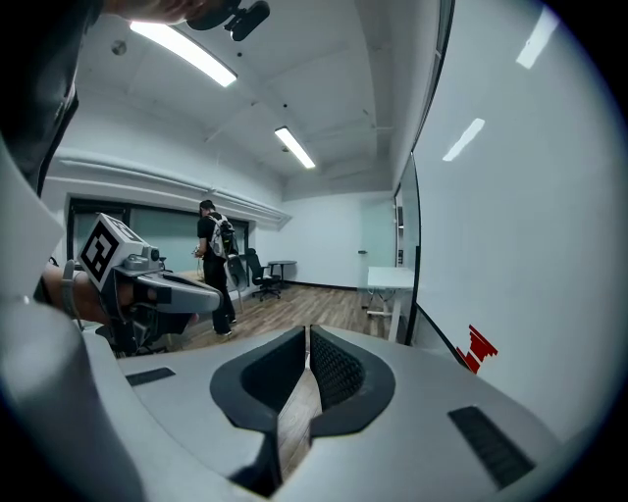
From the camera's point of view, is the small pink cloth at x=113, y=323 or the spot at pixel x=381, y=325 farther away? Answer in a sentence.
I don't see any small pink cloth in this image.

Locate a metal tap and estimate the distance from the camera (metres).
I'd need a view that shows the metal tap, and this one doesn't.

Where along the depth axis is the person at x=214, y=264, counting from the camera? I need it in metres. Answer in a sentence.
The picture puts the person at x=214, y=264 at a depth of 1.44 metres.

